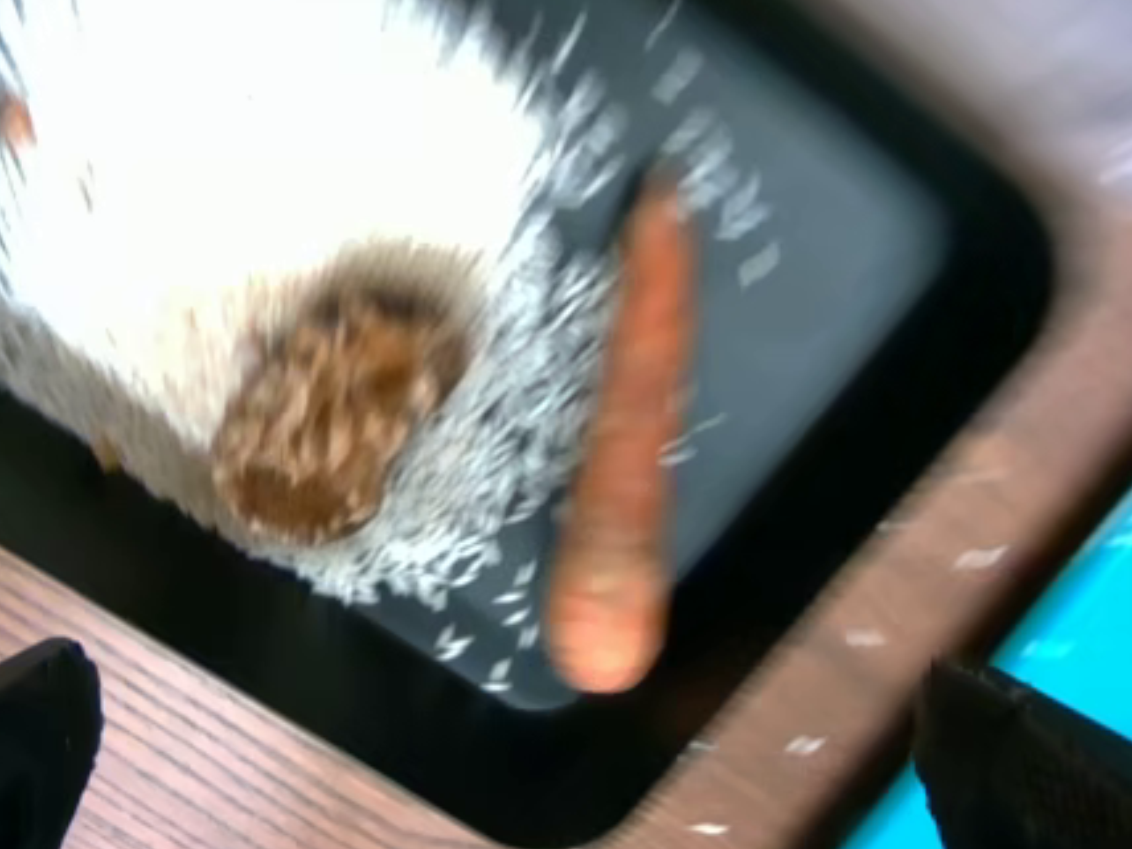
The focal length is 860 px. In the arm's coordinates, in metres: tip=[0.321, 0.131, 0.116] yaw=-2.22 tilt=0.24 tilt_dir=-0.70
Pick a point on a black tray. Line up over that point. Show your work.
Black tray: at (897, 323)
Spot straight below the gripper: (500, 411)
Error right in the image ≈ 0.098 m
Error up in the image ≈ 0.023 m
Image right, in the arm's axes = (cos(yaw), sin(yaw)) = (cos(-2.22), sin(-2.22)) = (-0.605, -0.797)
Image up, in the arm's axes = (-sin(yaw), cos(yaw)) = (0.797, -0.605)
Move = error right · image right + error up · image up = 0.098 · (-0.605, -0.797) + 0.023 · (0.797, -0.605) = (-0.041, -0.092) m
Goal = tip + move = (0.321, 0.131) + (-0.041, -0.092) = (0.280, 0.039) m
Length of the move = √((-0.041)² + (-0.092)²) = 0.101 m
Lined up before moving (within 0.02 m)? 0.101 ≥ 0.02, so no
